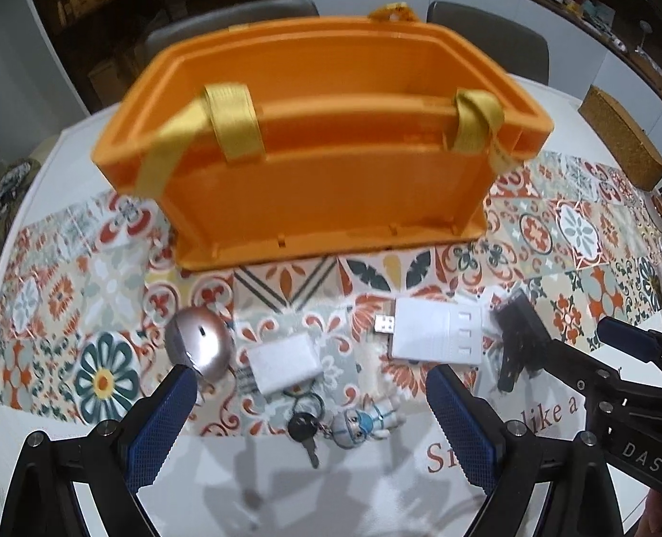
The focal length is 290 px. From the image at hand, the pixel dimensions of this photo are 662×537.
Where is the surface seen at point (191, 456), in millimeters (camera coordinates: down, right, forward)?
(147, -108, 176)

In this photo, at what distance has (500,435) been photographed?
65 millimetres

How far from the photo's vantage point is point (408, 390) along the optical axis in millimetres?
205

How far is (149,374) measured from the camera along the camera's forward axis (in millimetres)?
204

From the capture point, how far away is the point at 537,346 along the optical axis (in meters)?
0.19

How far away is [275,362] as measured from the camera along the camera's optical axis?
191 millimetres

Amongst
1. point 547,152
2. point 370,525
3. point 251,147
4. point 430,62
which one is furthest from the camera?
point 547,152

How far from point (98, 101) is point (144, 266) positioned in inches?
43.03

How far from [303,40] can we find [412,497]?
16.06 inches

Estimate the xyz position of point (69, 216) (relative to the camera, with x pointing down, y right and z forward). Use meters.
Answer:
(-0.083, -0.368, 0.289)

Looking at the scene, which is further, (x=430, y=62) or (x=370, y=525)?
(x=430, y=62)

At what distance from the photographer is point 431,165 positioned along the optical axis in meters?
0.17

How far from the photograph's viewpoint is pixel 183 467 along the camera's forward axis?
171 mm

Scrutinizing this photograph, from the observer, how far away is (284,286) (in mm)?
243

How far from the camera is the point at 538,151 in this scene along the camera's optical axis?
160mm

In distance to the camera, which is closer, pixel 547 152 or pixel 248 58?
pixel 248 58

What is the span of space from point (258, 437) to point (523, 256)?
0.988 feet

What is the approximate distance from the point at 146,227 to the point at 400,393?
0.980 feet

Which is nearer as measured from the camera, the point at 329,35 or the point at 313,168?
the point at 313,168

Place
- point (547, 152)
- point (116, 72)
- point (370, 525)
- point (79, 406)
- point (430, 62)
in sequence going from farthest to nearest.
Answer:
point (116, 72) > point (547, 152) > point (430, 62) > point (79, 406) > point (370, 525)

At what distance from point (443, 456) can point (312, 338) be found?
0.14m

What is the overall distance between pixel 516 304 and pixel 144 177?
0.28 meters

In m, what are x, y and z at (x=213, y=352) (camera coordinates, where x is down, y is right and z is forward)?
(0.060, -0.084, 0.192)
